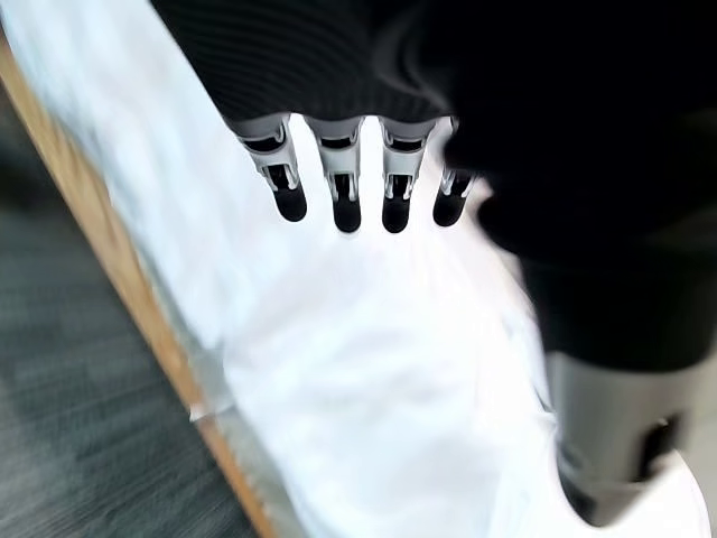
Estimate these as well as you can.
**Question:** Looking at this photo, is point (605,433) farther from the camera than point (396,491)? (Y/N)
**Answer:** N

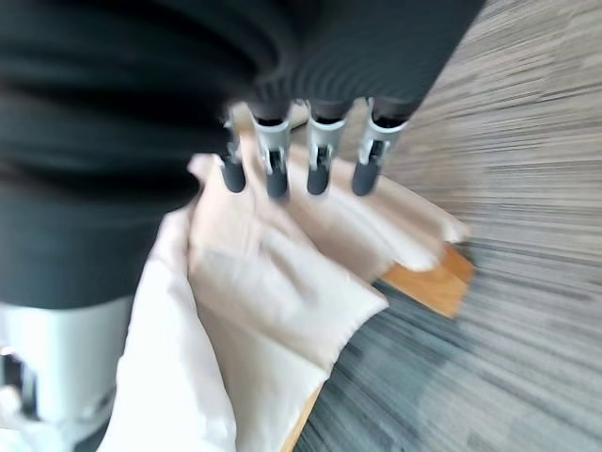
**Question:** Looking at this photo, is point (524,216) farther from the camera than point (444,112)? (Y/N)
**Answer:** N

